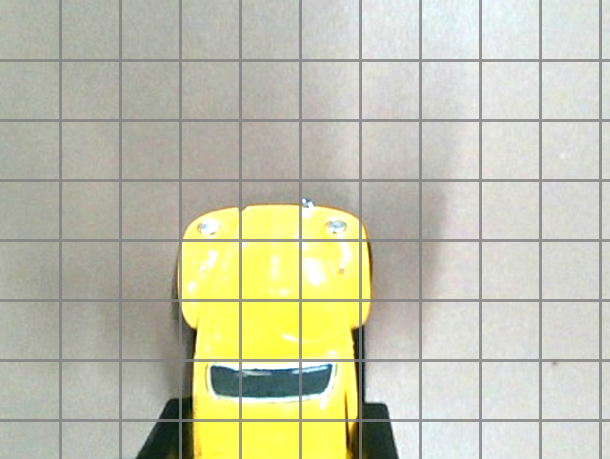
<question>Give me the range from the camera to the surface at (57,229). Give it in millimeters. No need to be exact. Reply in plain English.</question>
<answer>Its depth is about 162 mm.</answer>
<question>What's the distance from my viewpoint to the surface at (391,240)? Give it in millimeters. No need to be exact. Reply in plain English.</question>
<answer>About 166 mm.</answer>
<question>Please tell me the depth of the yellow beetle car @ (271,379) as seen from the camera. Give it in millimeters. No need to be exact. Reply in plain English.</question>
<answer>The camera is 134 mm from the yellow beetle car @ (271,379).</answer>
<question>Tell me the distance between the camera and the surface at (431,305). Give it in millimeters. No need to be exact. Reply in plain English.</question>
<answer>About 168 mm.</answer>
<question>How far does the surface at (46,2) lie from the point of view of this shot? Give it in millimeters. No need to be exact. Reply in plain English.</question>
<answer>Approximately 155 mm.</answer>
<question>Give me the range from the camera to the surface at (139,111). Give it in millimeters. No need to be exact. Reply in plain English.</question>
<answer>159 mm or so.</answer>
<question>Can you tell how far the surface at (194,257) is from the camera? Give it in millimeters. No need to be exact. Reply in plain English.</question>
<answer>The surface at (194,257) sits about 145 mm away.</answer>
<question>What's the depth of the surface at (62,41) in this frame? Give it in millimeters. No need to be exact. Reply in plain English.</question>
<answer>That's 157 mm.</answer>
